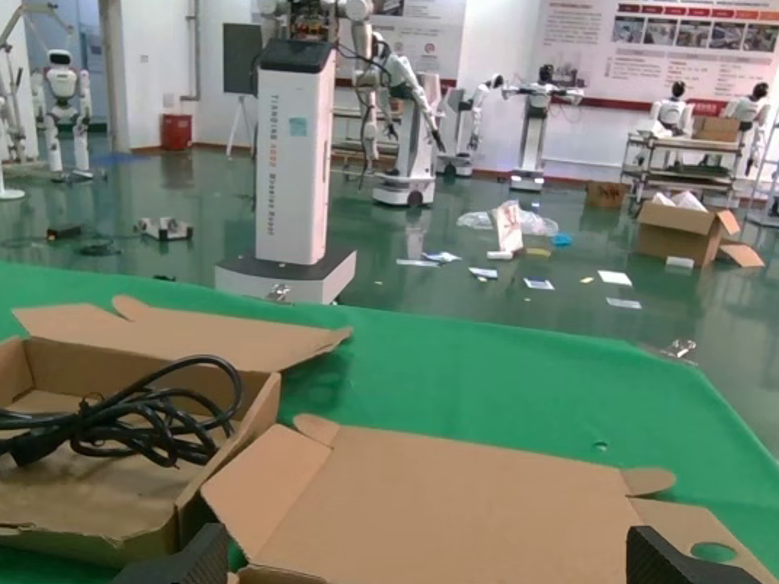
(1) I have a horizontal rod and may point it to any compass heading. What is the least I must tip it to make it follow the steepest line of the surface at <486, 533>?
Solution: 12 deg.
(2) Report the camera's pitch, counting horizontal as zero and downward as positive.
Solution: 19 deg.
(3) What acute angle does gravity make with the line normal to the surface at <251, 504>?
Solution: 33 deg.
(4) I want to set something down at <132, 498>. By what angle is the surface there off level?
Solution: 2 deg.
